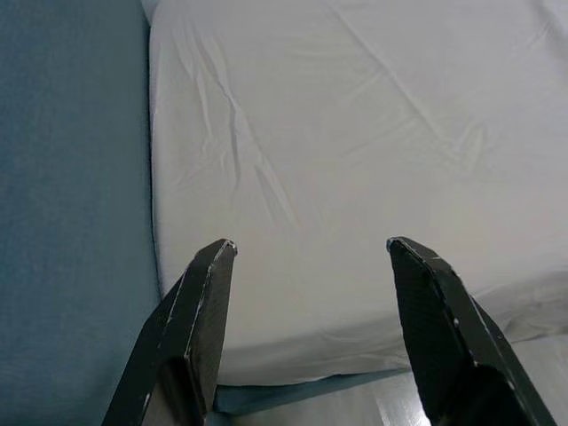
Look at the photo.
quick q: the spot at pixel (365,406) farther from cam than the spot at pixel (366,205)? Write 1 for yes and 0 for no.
1
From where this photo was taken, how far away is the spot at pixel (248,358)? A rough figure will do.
About 35 cm
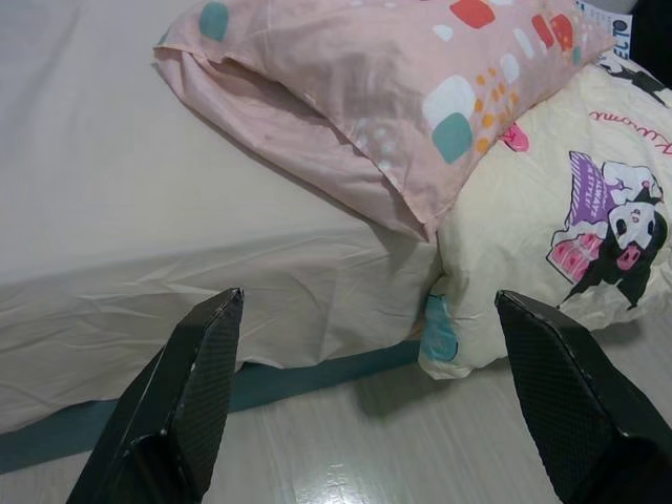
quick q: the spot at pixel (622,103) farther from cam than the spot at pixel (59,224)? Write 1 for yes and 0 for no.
1
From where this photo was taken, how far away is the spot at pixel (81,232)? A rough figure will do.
About 39 cm
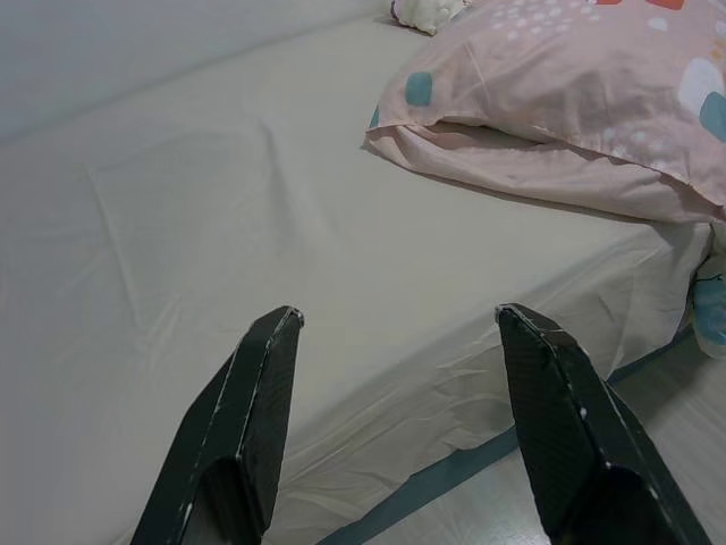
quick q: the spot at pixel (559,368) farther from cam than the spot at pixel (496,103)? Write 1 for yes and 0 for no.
0
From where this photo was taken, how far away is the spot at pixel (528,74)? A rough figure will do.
About 51 cm
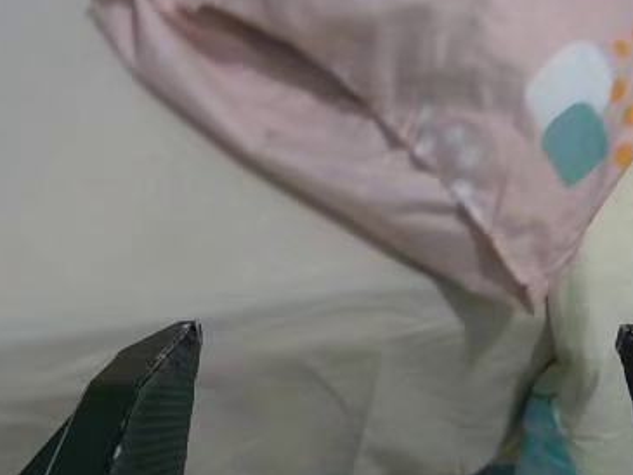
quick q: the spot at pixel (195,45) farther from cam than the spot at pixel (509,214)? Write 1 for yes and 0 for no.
1
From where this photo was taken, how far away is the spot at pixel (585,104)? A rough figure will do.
About 41 cm
